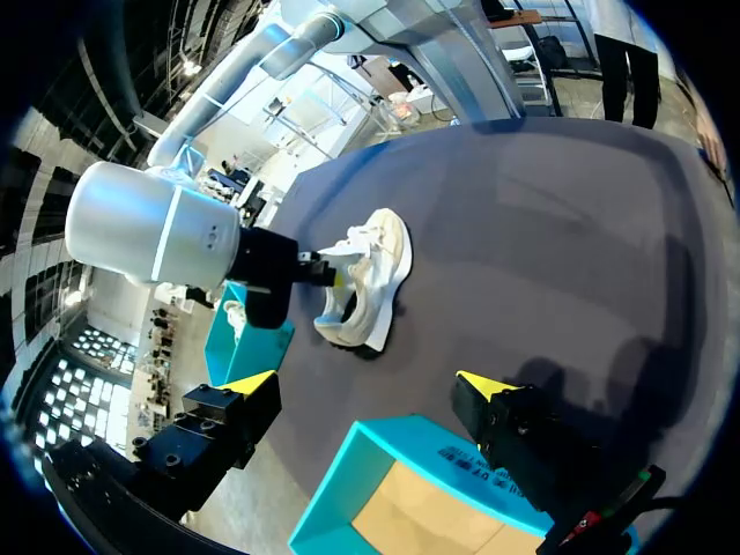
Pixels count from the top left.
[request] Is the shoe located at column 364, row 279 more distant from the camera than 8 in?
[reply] yes
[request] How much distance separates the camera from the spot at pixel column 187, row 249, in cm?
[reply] 17.1 cm
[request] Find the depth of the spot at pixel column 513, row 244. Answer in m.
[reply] 0.330 m
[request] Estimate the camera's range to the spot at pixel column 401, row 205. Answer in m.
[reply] 0.535 m
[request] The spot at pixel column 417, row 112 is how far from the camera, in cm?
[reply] 198.6 cm
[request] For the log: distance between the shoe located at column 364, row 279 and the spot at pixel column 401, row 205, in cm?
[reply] 24.0 cm
